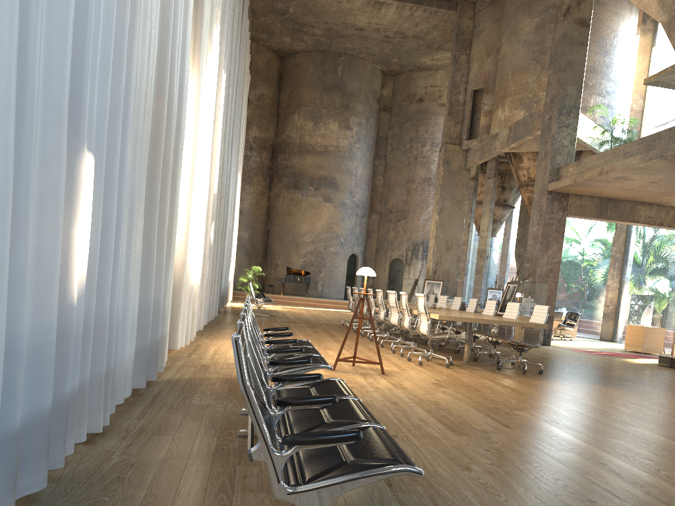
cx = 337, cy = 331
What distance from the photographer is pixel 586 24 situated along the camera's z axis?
14.1 meters

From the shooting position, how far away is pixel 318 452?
2.33 meters

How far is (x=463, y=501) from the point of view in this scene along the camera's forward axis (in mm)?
2940

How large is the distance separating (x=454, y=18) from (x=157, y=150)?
21.5 metres

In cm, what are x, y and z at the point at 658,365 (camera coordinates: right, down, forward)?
(666, 72, 1201)

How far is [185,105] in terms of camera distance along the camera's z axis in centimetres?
546

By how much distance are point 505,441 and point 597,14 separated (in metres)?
17.4

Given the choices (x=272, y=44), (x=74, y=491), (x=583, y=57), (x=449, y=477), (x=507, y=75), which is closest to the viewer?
(x=74, y=491)

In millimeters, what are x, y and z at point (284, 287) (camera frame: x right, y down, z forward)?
(-2425, -1998, 26470)

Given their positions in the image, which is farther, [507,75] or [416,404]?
[507,75]

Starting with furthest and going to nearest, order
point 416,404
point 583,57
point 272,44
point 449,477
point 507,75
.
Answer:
point 272,44, point 507,75, point 583,57, point 416,404, point 449,477

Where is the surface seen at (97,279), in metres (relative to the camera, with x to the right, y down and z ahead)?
(-1.29, -0.28, 3.13)

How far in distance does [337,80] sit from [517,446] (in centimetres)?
2554

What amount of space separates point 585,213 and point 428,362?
8.35 m

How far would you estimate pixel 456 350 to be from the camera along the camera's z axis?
414 inches

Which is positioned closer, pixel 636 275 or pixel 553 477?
pixel 553 477

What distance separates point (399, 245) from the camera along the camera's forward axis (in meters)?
28.2

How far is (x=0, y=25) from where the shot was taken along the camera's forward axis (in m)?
1.67

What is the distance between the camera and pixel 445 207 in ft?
69.5

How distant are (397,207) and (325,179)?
12.8 ft

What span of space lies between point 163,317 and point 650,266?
121 feet

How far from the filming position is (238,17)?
40.9 feet

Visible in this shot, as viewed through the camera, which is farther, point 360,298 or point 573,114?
point 573,114
